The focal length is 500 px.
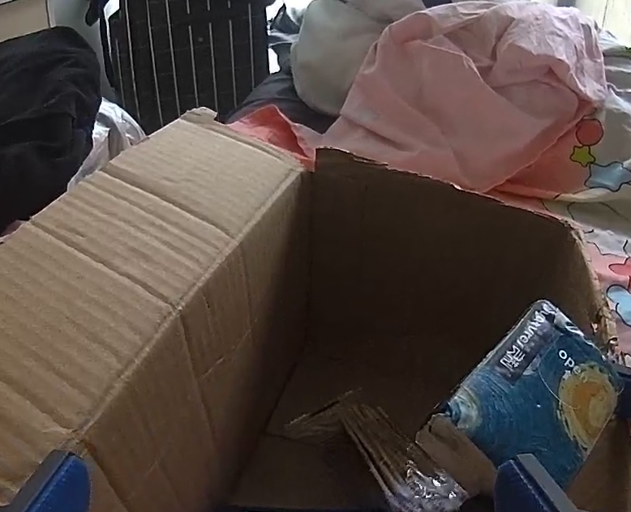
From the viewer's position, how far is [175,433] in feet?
0.636

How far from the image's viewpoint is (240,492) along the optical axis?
275 mm

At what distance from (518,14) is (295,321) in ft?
1.681

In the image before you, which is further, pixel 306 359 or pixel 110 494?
pixel 306 359

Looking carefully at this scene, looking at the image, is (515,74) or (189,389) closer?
(189,389)

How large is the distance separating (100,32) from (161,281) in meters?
0.881

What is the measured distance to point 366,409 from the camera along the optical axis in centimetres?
32.0

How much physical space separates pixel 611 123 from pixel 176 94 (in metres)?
0.742

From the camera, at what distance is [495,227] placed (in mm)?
274

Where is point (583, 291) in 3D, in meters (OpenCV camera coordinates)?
(0.131, 0.014, 0.218)

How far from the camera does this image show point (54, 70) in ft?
1.113

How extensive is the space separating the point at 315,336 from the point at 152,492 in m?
0.195

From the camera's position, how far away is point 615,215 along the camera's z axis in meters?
0.583

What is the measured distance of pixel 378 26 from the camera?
659 mm

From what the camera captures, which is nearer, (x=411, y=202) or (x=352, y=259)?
(x=411, y=202)

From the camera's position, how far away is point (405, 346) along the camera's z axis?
1.130 feet

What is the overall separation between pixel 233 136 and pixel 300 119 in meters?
0.448

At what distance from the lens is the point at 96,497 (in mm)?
144

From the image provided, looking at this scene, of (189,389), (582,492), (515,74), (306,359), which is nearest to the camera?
(582,492)

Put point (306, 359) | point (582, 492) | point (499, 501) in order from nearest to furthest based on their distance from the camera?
1. point (499, 501)
2. point (582, 492)
3. point (306, 359)

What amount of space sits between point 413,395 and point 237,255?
0.599 ft

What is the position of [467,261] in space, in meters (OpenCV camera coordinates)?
(0.092, 0.002, 0.292)

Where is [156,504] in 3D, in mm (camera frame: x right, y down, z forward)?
(-68, 105, 187)
